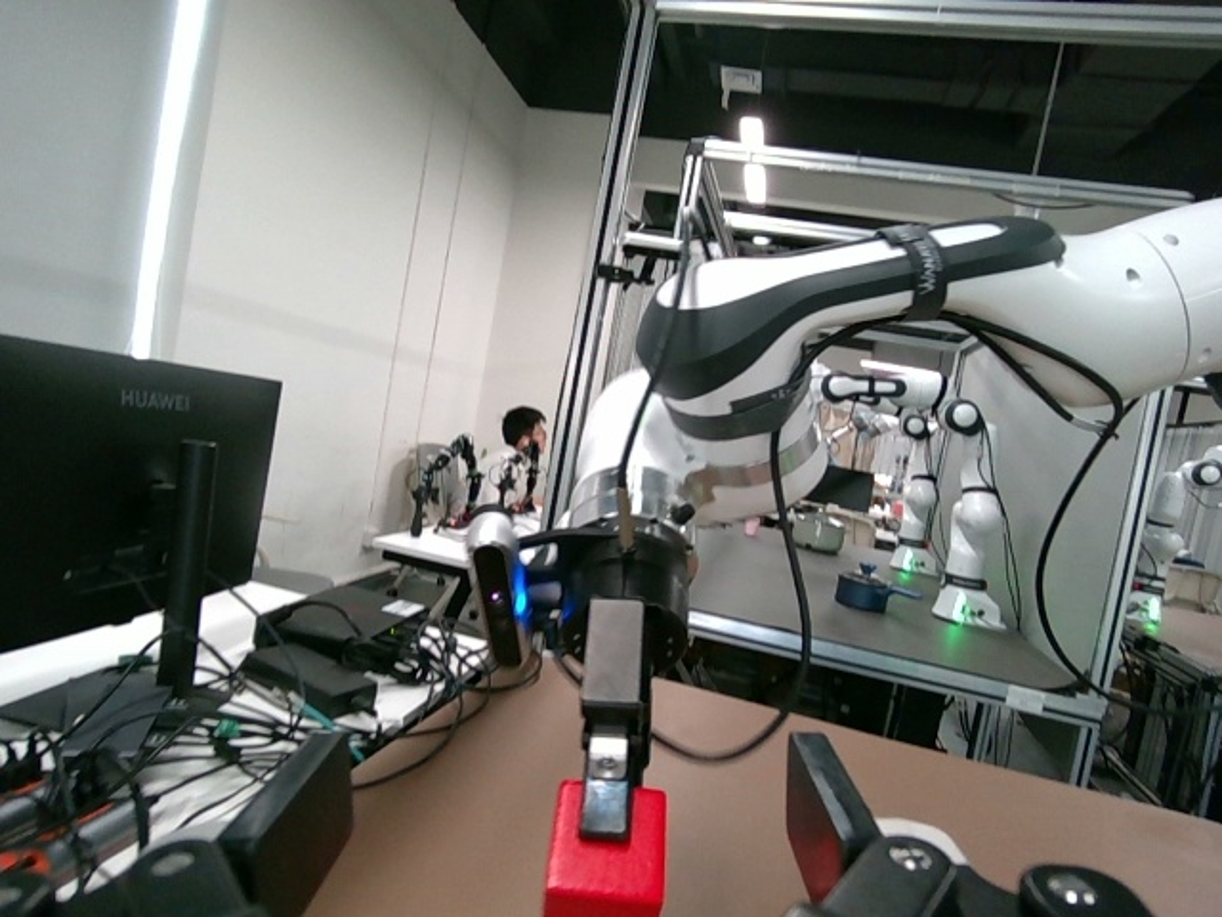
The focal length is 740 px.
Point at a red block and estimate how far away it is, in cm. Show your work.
Pixel: (596, 877)
Edges: (551, 848), (665, 854)
Size in the image = sqrt((665 - 551)^2 + (854 - 848)^2) = 114 px
True size: about 5.6 cm
Distance from the camera = focal length * true size / size in the image = 740 * 5.6 / 114 = 36.4 cm
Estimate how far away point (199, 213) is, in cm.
284.7
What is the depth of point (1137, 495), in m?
1.800
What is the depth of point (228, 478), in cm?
109.0
